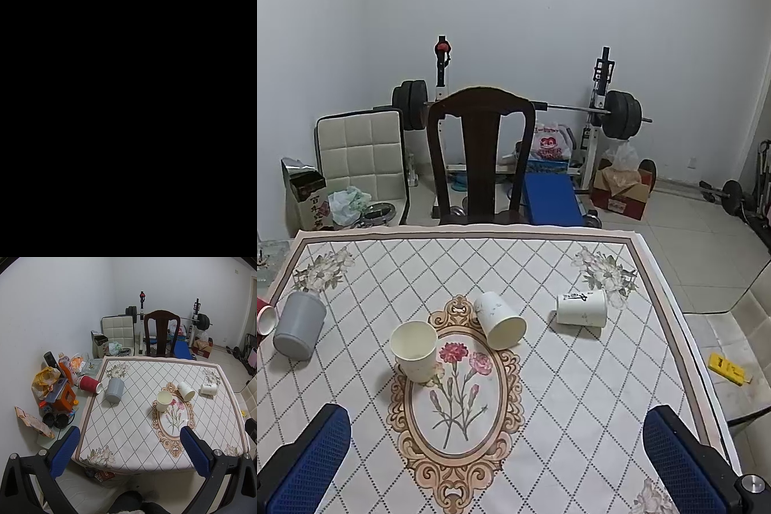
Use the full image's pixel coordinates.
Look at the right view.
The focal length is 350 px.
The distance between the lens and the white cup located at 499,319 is 576 mm.
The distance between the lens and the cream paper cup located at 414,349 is 529 mm.
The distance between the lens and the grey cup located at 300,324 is 549 mm.
